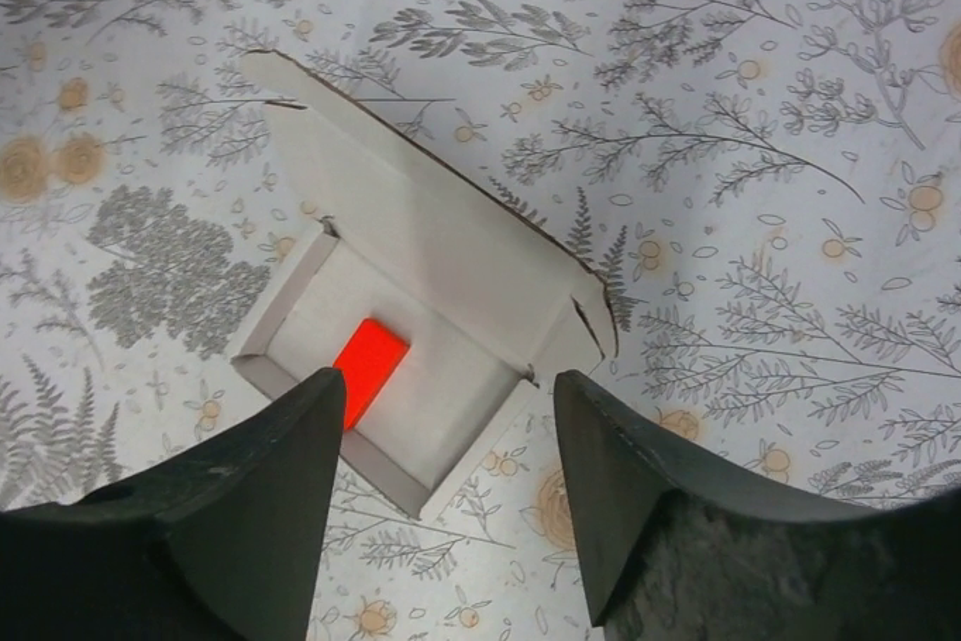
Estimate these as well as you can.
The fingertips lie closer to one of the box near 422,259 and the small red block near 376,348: the box.
